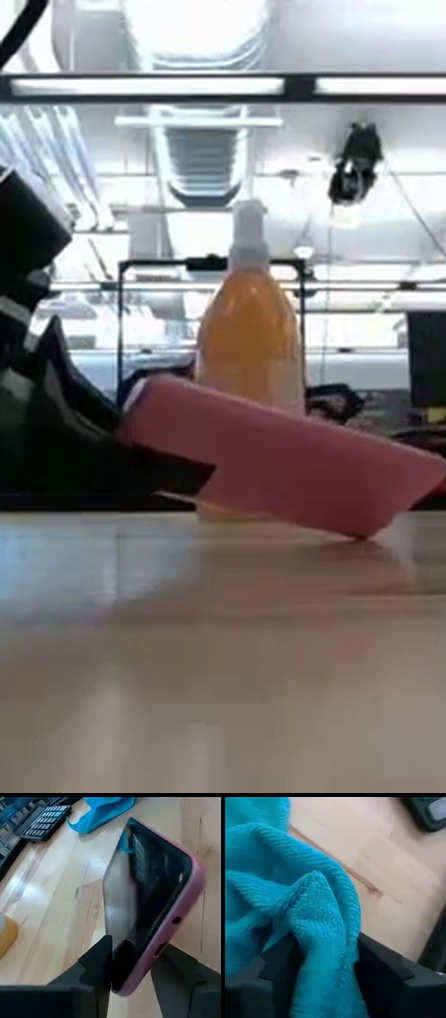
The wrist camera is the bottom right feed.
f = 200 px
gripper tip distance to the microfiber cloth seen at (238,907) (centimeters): 5.7
